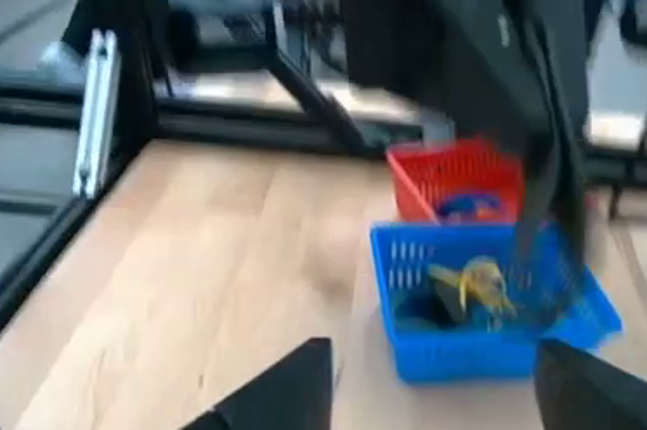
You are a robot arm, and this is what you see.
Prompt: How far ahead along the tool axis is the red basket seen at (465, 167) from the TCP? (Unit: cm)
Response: 44.3 cm more.

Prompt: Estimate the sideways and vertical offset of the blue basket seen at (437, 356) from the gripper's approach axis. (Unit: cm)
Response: It's 1.9 cm right and 12.1 cm down in the gripper's frame.

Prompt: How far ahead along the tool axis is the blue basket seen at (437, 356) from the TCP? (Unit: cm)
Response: 21.7 cm more.

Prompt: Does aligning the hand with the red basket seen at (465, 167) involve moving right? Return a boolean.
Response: true

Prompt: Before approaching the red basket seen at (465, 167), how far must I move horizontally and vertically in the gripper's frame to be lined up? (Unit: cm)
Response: The sideways and vertical offset from the gripper's axis to the red basket seen at (465, 167) is 6.1 cm right and 4.3 cm down.

